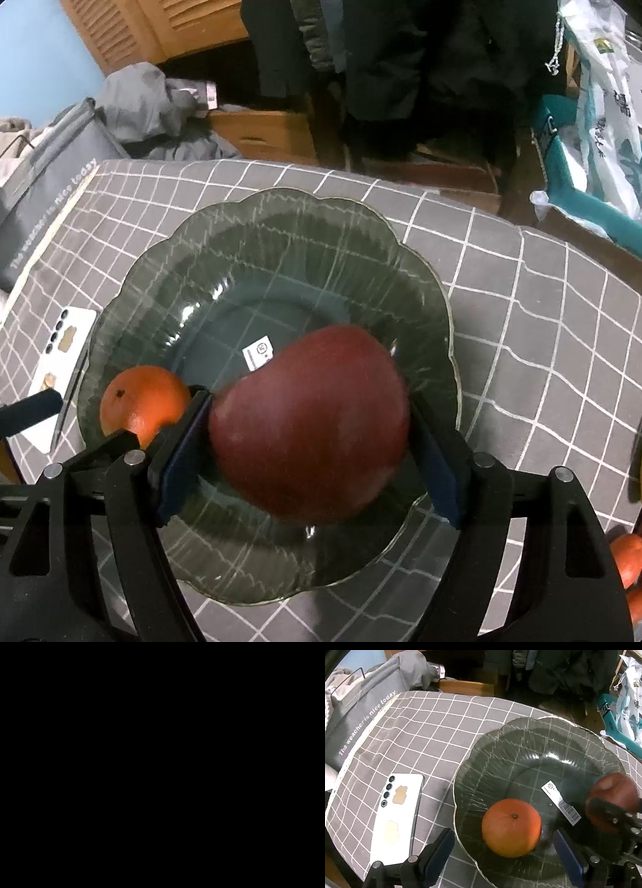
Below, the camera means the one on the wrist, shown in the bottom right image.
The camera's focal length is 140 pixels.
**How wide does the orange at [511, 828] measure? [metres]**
Best guess: 0.060 m.

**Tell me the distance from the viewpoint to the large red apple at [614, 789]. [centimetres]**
The large red apple at [614, 789] sits about 11.0 cm away.

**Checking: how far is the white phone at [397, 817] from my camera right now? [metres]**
That's 0.161 m.

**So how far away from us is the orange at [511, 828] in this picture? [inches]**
5.0 in.

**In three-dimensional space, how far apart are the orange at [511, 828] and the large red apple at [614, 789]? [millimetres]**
Close to 109 mm.

